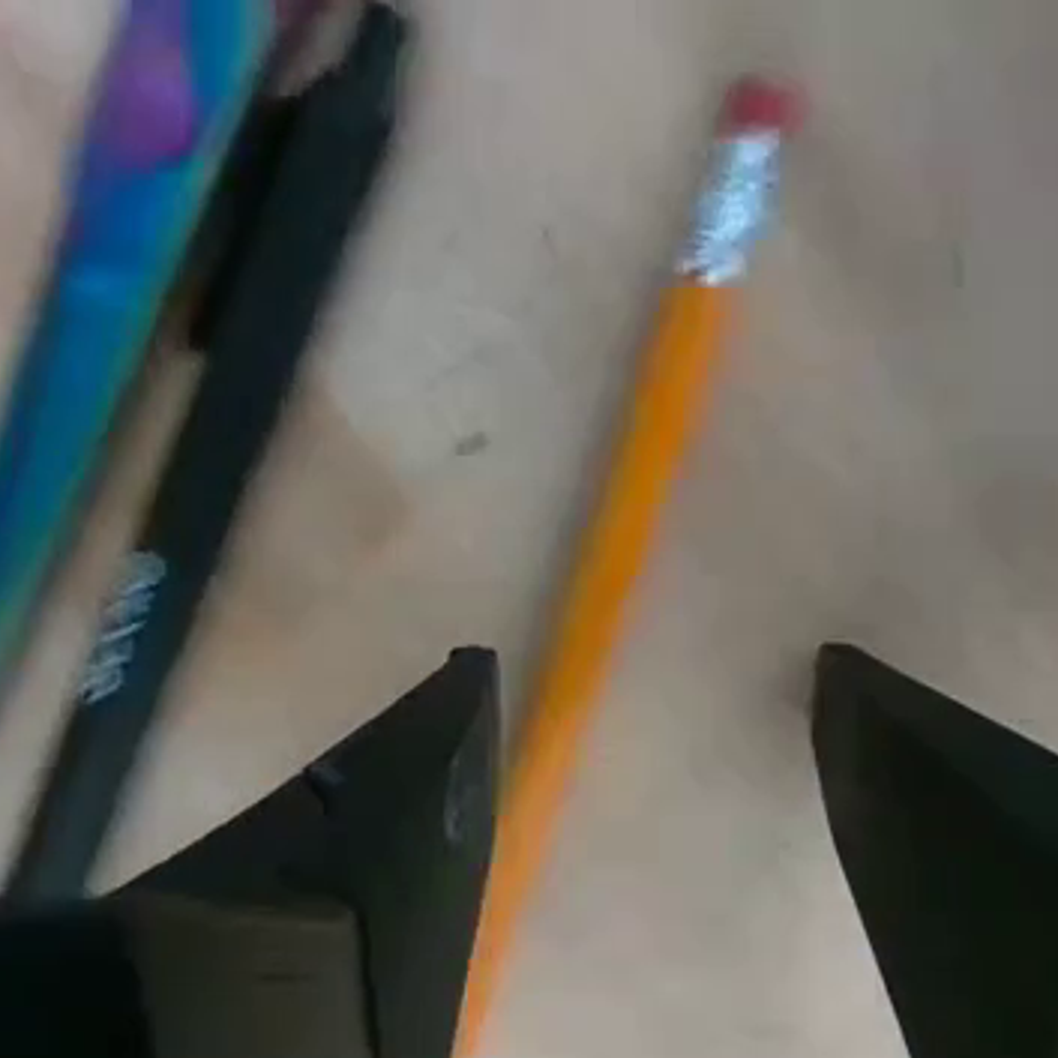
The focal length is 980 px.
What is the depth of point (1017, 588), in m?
0.104
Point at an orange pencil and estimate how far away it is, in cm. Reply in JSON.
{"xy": [756, 118], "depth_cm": 9.7}
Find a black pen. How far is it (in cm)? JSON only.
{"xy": [331, 151], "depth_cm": 9.7}
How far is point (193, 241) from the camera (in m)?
0.103
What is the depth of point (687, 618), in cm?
10.9
